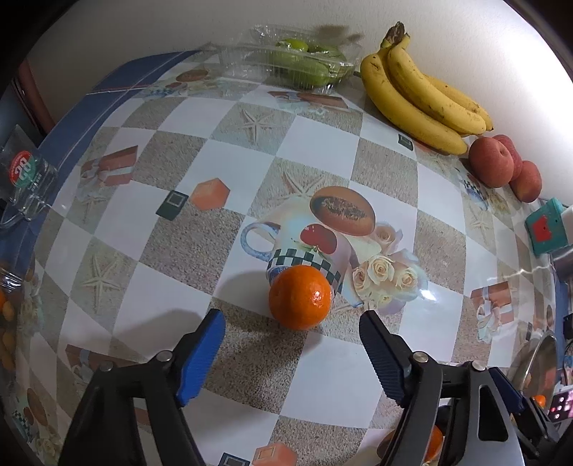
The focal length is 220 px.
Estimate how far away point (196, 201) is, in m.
0.155
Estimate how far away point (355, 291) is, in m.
0.146
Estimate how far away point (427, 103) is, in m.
0.170
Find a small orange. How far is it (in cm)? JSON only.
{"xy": [299, 295], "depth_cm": 10.9}
